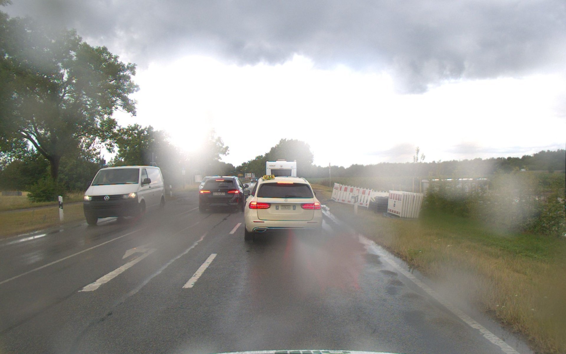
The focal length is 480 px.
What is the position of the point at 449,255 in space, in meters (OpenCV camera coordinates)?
(2.79, 1.33, 8.23)

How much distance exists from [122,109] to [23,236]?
24.6 meters

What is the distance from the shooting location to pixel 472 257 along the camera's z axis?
887 cm

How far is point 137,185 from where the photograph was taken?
55.8 ft

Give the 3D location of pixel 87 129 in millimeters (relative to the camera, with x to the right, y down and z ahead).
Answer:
(-16362, -3515, 38882)

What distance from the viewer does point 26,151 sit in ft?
96.9

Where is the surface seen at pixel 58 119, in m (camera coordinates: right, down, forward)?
(-14.91, -3.35, 30.95)

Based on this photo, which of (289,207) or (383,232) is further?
(383,232)

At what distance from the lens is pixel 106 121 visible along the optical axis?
132ft

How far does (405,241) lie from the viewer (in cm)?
1018

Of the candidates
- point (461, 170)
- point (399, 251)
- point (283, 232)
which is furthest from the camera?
point (461, 170)

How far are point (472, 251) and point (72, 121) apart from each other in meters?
30.9

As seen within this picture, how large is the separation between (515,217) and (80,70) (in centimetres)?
2830

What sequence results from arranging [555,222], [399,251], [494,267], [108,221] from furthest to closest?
1. [108,221]
2. [555,222]
3. [399,251]
4. [494,267]

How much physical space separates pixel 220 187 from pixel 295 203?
9.12 meters

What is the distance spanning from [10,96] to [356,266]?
2323 centimetres

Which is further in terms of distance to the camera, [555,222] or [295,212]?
[555,222]

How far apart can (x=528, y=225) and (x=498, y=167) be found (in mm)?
2639

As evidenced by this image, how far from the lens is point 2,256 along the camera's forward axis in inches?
386

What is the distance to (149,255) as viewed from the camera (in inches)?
360

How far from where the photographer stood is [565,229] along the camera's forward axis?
12268 millimetres

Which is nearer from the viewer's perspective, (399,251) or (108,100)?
(399,251)

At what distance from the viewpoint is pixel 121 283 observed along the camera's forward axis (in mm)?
6737
